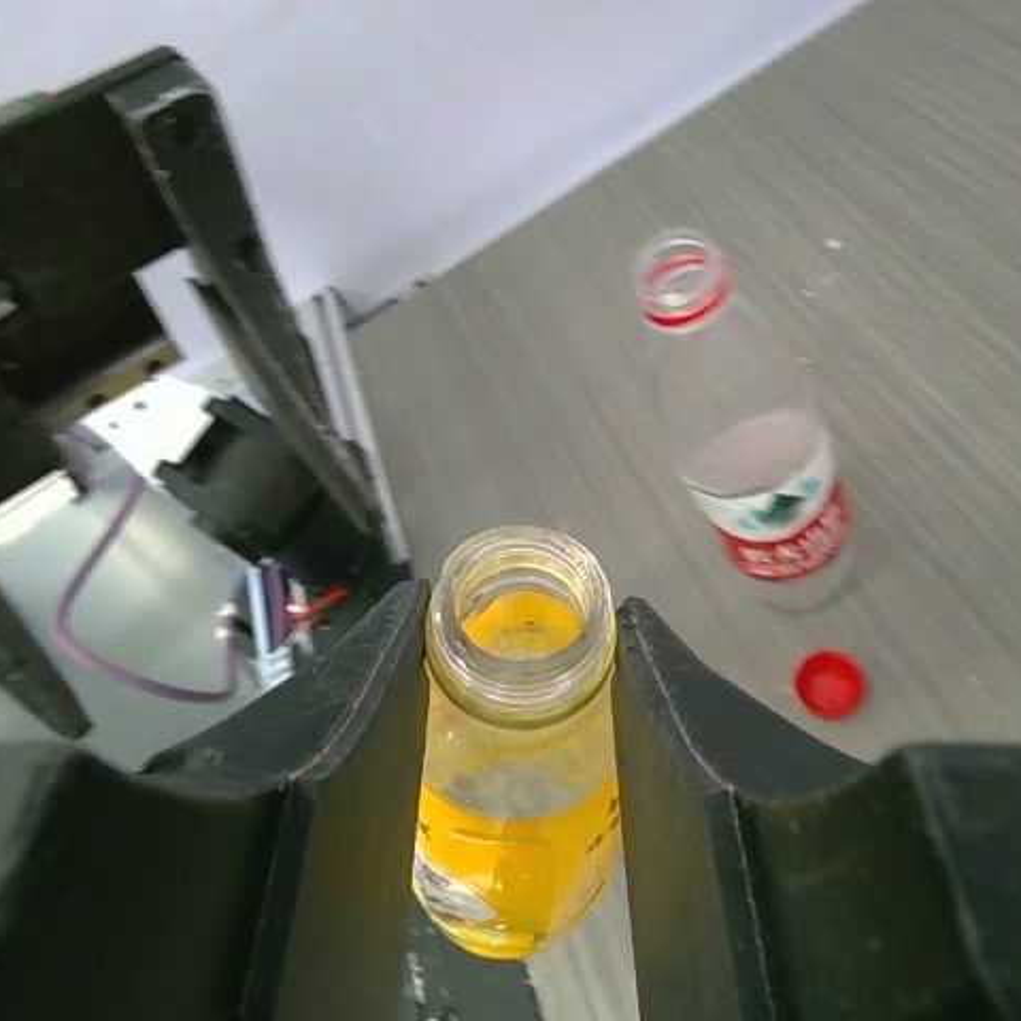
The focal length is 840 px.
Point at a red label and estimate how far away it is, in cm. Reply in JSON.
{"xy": [796, 554], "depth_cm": 37.5}
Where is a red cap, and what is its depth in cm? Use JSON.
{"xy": [828, 681], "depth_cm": 40.0}
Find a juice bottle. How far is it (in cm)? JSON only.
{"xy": [517, 824], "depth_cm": 15.7}
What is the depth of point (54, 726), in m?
0.206
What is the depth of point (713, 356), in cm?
28.9
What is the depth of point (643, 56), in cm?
70.4
